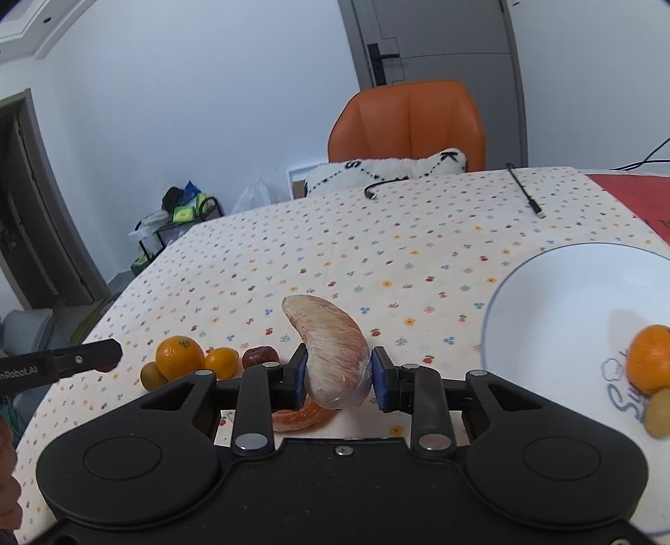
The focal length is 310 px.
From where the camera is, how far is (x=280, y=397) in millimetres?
94

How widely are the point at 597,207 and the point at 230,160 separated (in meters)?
1.80

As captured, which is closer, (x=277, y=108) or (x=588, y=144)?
(x=588, y=144)

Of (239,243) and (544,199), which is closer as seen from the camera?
(544,199)

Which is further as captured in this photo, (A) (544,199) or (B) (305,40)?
(B) (305,40)

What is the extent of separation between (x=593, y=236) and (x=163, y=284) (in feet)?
1.71

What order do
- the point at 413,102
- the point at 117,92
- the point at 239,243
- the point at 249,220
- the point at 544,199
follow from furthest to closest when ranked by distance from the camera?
the point at 117,92 > the point at 413,102 > the point at 249,220 > the point at 239,243 > the point at 544,199

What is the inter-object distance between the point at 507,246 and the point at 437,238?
2.84 inches

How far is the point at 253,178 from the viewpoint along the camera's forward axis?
173.2 centimetres

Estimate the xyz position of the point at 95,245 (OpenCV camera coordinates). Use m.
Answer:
(-2.179, -0.274, 2.087)

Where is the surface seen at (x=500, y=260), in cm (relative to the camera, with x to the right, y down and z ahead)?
(13.9, -1.5, 25.6)

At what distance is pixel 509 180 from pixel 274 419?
0.44 m

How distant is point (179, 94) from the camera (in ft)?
4.75

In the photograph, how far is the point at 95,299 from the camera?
2.20 m

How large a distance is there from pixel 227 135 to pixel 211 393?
6.059 ft

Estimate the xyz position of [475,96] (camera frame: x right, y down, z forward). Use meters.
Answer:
(0.686, -0.943, 1.336)

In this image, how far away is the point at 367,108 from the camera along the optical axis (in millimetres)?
856

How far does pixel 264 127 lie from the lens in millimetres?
1558

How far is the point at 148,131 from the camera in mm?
1578

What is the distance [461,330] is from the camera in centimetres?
20.4

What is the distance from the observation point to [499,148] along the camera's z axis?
147.5 cm

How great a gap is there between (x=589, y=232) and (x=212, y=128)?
186.1 centimetres

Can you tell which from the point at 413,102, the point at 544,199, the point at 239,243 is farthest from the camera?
the point at 413,102
